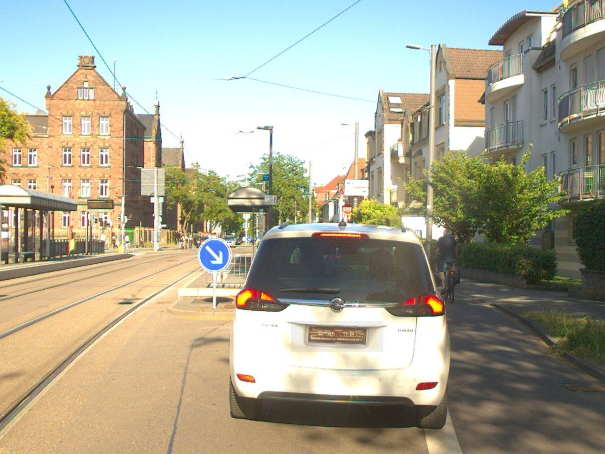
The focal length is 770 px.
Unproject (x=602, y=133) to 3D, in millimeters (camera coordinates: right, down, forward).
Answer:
(10874, -3223, 27903)

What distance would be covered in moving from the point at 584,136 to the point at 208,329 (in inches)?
826

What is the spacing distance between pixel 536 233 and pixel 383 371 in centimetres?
2432

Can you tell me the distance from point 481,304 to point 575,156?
45.0ft

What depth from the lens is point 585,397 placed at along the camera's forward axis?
7811mm

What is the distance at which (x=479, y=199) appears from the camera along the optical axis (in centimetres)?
3009

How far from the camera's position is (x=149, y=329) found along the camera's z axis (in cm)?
1270

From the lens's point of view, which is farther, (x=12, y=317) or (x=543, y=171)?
(x=543, y=171)

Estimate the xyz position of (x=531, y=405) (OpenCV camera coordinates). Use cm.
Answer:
(221, 164, 740)

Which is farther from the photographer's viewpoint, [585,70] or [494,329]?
[585,70]

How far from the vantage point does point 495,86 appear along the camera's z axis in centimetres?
3725

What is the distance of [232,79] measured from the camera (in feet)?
69.8

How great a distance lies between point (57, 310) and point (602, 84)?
2063 centimetres

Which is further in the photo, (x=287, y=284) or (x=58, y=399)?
(x=58, y=399)

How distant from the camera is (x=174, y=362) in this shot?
9.33m

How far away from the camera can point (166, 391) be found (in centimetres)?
765

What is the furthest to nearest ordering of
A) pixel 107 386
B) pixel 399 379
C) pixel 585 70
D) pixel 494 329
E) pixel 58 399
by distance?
pixel 585 70, pixel 494 329, pixel 107 386, pixel 58 399, pixel 399 379

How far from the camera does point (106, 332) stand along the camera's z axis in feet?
40.3

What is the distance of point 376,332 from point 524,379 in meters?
3.73

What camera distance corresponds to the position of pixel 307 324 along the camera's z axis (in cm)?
589

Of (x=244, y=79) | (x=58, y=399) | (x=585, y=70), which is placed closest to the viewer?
(x=58, y=399)

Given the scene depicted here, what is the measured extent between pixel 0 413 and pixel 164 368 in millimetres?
2474

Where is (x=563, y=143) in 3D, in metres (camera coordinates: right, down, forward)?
(10.44, -3.18, 30.80)
